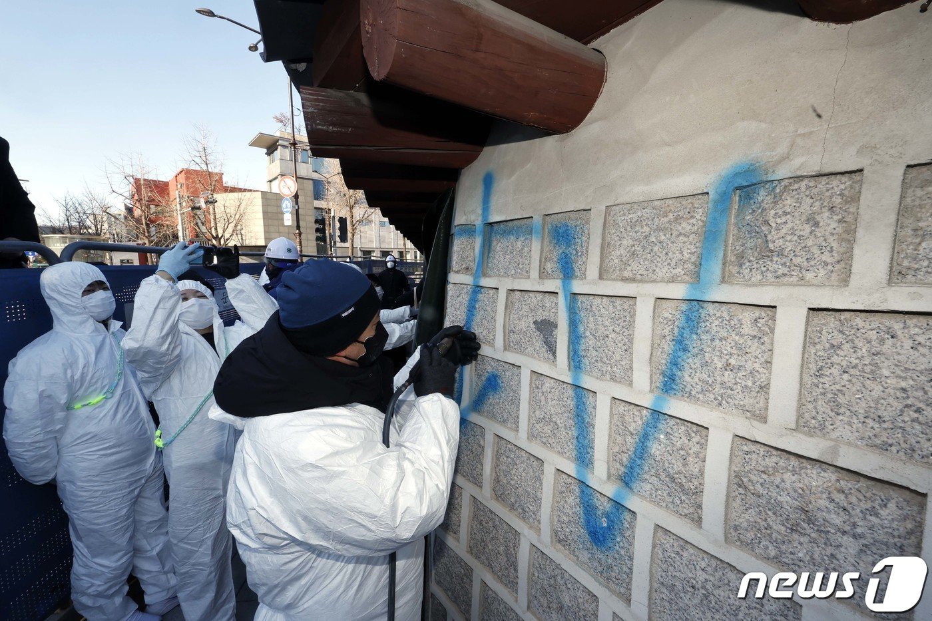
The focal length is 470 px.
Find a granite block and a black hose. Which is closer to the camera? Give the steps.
Granite block: at (818, 514), depth ≈ 84.2 cm
Black hose: at (385, 441), depth ≈ 124.2 cm
Depths: 84.2 < 124.2
Closer: granite block
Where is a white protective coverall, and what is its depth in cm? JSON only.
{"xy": [200, 441], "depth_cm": 206.8}
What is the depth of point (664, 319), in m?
1.04
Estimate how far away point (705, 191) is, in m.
0.96
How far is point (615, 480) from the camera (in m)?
1.15
